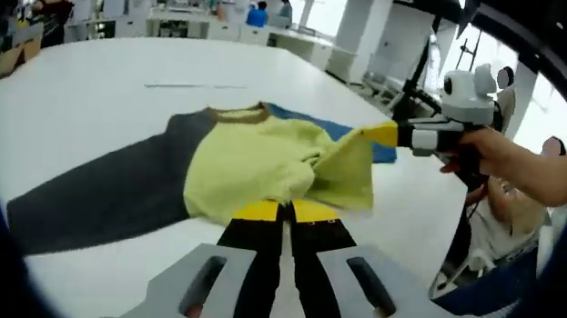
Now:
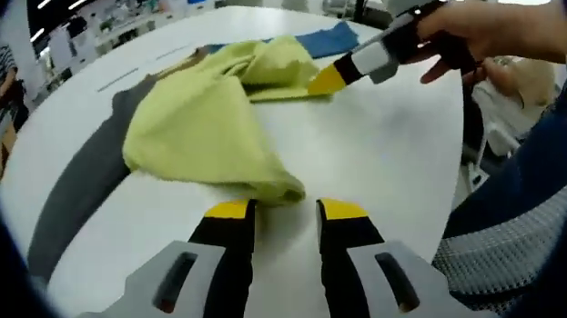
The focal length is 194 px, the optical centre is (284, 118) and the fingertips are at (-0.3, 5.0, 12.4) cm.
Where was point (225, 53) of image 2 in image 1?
[290, 126]
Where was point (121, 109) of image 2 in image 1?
[178, 134]
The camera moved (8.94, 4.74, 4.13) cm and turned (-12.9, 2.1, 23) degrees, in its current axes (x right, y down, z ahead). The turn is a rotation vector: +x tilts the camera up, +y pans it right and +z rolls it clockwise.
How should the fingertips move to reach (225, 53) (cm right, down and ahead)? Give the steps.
In image 1: (290, 126)
Lens distortion: too large to triangulate
Estimated depth: about 31.1 cm
Right of the camera: about -10.3 cm
Down from the camera: about -11.3 cm
From the fingertips = (right, down, depth) - fingertips = (-10.3, -11.3, 31.1) - (-0.3, 5.0, 12.4) = (-10.0, -16.3, 18.7) cm
If I closed now, would that point be between the fingertips? no
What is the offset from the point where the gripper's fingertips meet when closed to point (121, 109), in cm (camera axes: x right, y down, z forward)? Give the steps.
In image 1: (178, 134)
Lens distortion: too large to triangulate
Estimated depth: about 20.6 cm
Right of the camera: about -23.7 cm
Down from the camera: about -1.3 cm
From the fingertips = (right, down, depth) - fingertips = (-23.7, -1.3, 20.6) - (-0.3, 5.0, 12.4) = (-23.4, -6.3, 8.2) cm
If I closed now, would that point be between the fingertips? no
